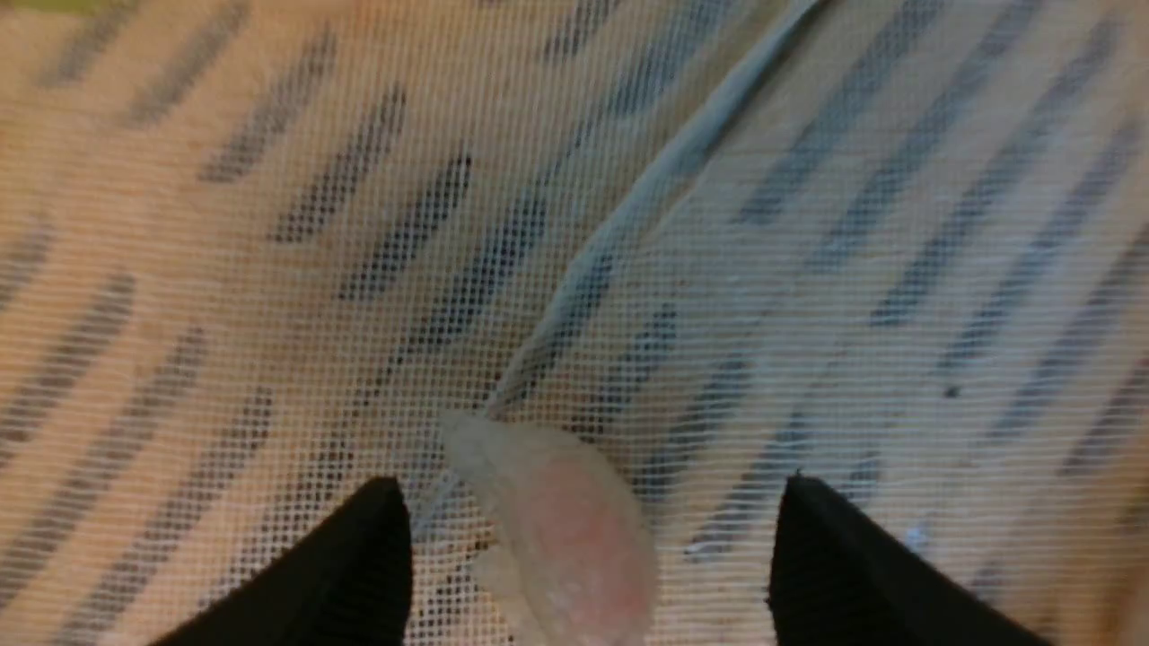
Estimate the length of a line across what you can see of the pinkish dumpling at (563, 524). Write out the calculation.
Actual span ~ 2.4 cm
Opposite edges: (494, 541), (641, 507)
Apparent span = sqrt((641 - 494)**2 + (541 - 507)**2) = 151 px
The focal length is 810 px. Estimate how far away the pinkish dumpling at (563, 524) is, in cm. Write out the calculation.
Distance from the camera = focal length * actual span / apparent span = 810 * 2.4 / 151 = 12.9 cm
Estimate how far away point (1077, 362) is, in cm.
14.0
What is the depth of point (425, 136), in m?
0.133
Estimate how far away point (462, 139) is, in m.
0.134
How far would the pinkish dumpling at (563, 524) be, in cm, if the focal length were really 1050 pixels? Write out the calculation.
Distance from the camera = focal length * actual span / apparent span = 1050 * 2.4 / 151 = 16.7 cm
